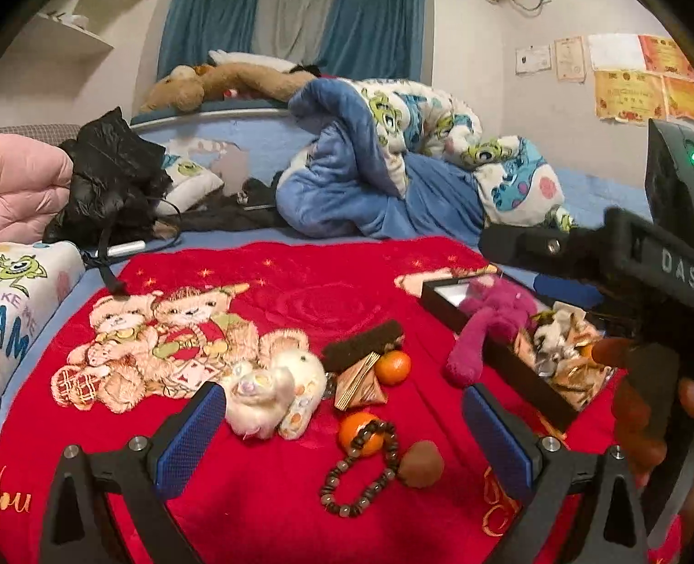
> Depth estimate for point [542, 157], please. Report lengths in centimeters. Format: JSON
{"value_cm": 80.8}
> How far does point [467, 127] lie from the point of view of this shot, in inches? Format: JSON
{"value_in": 39.1}
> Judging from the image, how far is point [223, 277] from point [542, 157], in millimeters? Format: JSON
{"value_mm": 1137}
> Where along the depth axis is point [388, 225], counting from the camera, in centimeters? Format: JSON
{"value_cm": 84.6}
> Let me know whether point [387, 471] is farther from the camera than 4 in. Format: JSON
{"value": true}
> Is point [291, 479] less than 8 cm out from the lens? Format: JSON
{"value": false}
